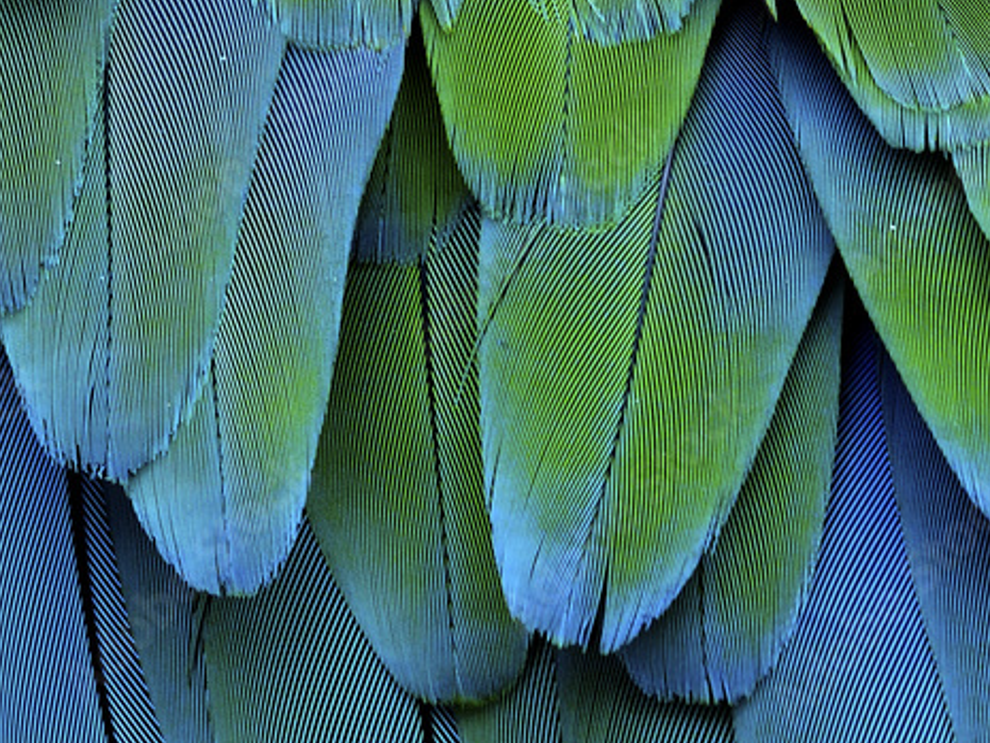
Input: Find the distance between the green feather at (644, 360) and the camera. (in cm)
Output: It's roughly 31.1 cm from the lens.
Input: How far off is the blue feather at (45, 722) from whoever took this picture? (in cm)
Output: Around 32.2 cm.
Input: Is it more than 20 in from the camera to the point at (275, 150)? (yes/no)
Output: no
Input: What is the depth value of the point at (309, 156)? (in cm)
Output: Roughly 31.4 cm from the viewpoint.
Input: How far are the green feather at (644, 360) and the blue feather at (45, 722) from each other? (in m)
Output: Around 0.073 m, point to point.
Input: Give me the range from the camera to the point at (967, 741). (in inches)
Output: 12.2 in or so.
